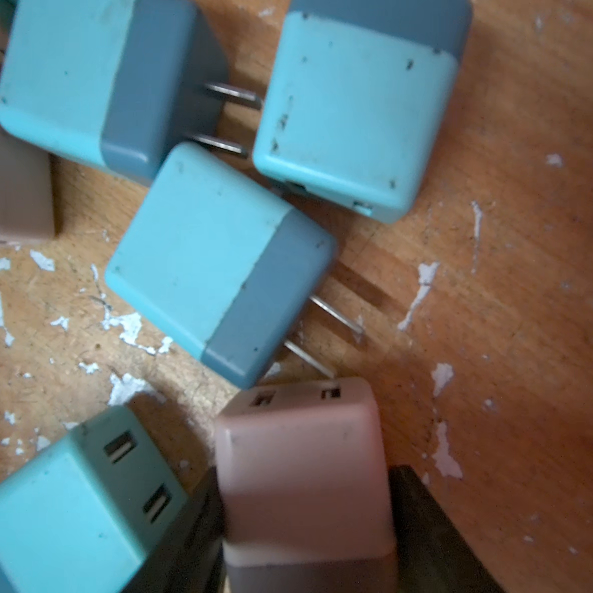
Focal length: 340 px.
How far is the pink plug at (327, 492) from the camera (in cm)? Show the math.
True span: about 3.9 cm
Edges: (222, 502), (388, 487)
Span in pixels = sqrt((388 - 222)^2 + (502 - 487)^2) = 167 px
Depth = focal length * true span / span in pixels = 340 * 3.9 / 167 = 7.9 cm
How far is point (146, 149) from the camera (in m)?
0.080
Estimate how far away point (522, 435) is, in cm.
9.9
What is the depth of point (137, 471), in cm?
9.3
